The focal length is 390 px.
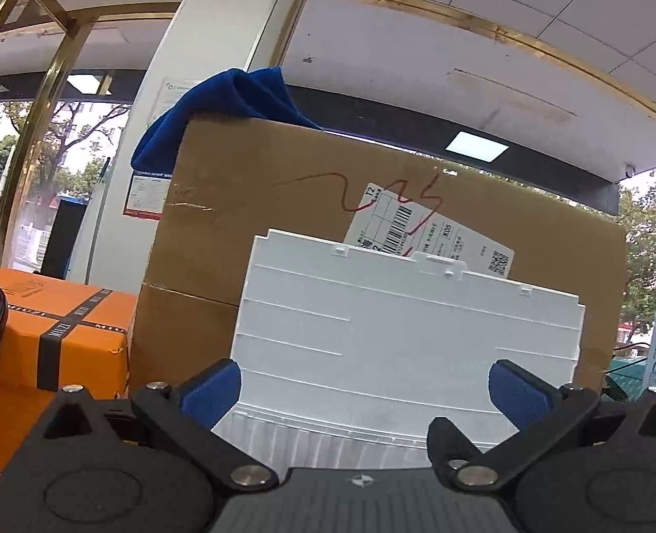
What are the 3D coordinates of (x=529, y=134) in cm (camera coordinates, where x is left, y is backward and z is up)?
(-197.0, -330.6, 133.3)

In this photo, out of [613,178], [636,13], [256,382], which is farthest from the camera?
[613,178]

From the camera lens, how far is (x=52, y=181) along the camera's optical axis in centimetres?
311.8

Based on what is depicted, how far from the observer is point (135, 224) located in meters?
1.49

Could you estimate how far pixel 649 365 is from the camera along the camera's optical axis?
401mm

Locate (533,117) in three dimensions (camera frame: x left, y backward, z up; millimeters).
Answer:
(-1844, -2972, 1374)

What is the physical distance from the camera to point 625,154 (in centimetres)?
288.8

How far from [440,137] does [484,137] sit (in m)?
0.49

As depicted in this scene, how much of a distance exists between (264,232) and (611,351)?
32.0cm

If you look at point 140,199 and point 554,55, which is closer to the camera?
point 140,199

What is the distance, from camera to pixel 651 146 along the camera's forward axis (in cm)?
251.1

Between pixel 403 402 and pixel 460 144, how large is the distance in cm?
395.3

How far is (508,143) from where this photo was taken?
3630 mm

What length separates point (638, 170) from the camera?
305.3cm

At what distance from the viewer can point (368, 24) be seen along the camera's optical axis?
2.34 metres

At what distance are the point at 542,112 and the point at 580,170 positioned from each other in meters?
1.25

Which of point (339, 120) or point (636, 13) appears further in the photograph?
point (339, 120)

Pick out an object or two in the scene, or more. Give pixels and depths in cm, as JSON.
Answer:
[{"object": "orange box", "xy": [52, 327], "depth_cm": 20.1}, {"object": "blue cloth", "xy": [228, 105], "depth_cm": 27.1}, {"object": "white plastic organiser box", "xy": [409, 327], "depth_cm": 20.6}, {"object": "large cardboard box", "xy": [388, 213], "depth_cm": 28.0}]
